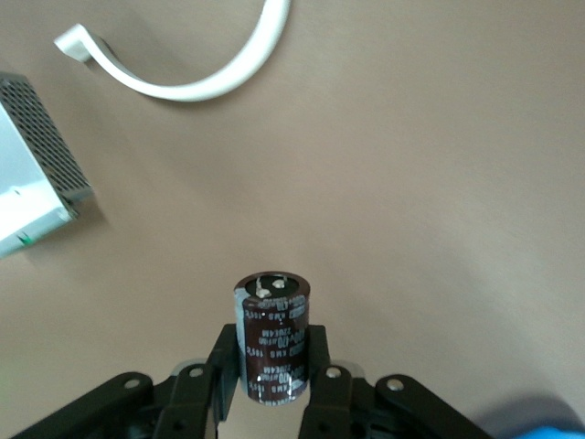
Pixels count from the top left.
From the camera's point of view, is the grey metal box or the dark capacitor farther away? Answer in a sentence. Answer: As for the dark capacitor and the grey metal box, the farther away is the grey metal box.
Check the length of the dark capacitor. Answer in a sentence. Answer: The longest measurement of the dark capacitor is around 5 cm.
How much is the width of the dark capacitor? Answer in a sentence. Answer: Side to side, the width of the dark capacitor is about 3 cm.
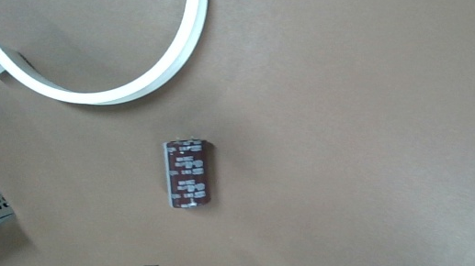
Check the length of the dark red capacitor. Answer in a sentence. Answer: The longest measurement of the dark red capacitor is around 5 cm.
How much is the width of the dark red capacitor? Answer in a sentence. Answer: Side to side, the width of the dark red capacitor is about 3 cm.
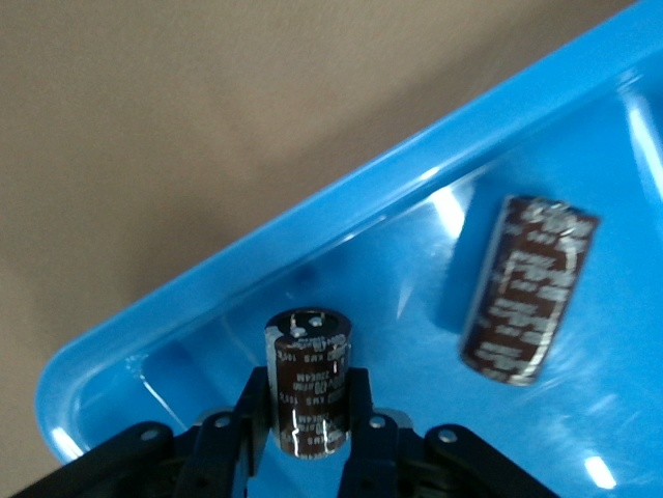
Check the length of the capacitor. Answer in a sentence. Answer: The longest measurement of the capacitor is around 5 cm.
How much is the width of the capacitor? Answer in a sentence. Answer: Side to side, the width of the capacitor is about 3 cm.
